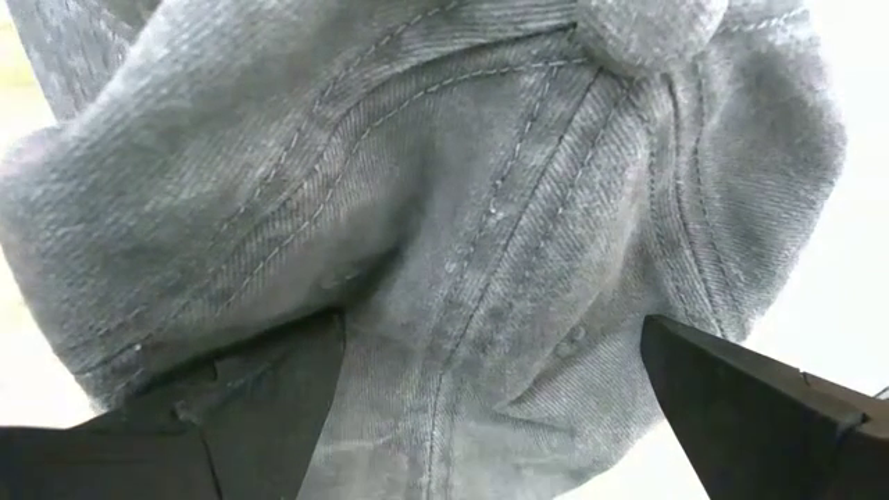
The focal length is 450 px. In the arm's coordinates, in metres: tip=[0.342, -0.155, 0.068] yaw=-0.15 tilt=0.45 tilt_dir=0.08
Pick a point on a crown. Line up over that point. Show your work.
Crown: at (472, 279)
Spot straight below the gripper: (489, 332)
Gap right in the picture ≈ -0.007 m
Gap up in the picture ≈ 0.016 m
Picture right, in the arm's axes = (cos(yaw), sin(yaw)) = (cos(-0.15), sin(-0.15)) = (0.989, -0.149)
Picture up, in the arm's axes = (-sin(yaw), cos(yaw)) = (0.149, 0.989)
Move = gap right · picture right + gap up · picture up = -0.007 · (0.989, -0.149) + 0.016 · (0.149, 0.989) = (-0.005, 0.017) m
Target = tip + move = (0.342, -0.155) + (-0.005, 0.017) = (0.337, -0.138) m
Length of the move = √((-0.005)² + 0.017²) = 0.018 m
Lined up before the move (within 0.02 m)? 0.018 < 0.02, so yes
